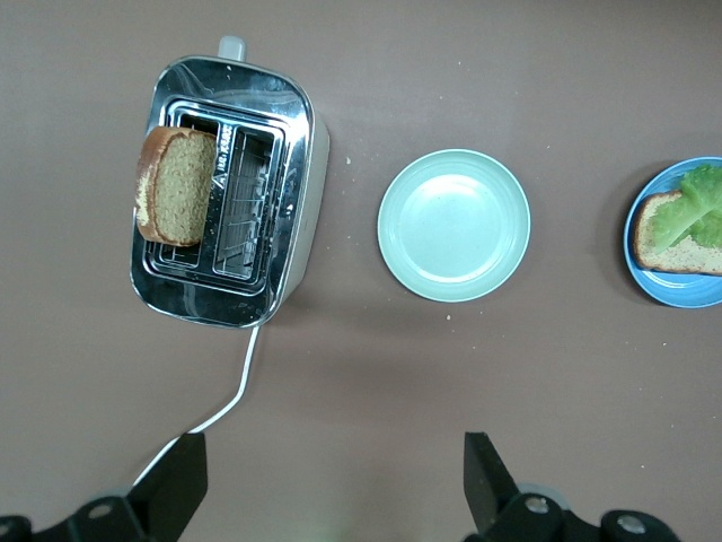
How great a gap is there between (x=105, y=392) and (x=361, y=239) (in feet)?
1.433

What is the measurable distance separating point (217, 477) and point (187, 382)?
0.513 ft

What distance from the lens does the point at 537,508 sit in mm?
102

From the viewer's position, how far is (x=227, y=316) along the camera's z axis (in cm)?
42.7

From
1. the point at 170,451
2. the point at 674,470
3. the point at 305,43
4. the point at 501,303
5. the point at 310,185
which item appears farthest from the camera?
the point at 674,470

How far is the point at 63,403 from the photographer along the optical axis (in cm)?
63.9

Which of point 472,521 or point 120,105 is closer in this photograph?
point 120,105

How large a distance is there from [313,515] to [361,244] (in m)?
0.425

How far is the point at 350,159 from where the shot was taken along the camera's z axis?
578 mm

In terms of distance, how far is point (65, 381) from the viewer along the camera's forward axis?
63.3 centimetres

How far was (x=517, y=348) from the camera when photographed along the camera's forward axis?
622 mm

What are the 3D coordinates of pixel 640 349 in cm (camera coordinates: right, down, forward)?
(39.5, 10.5, 62.2)

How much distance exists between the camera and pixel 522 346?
621mm

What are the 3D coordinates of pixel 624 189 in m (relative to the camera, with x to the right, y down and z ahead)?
(0.350, -0.117, 0.584)

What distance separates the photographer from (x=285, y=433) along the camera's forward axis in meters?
0.645

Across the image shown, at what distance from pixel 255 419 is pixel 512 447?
384mm

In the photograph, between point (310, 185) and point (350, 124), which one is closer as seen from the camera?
point (310, 185)
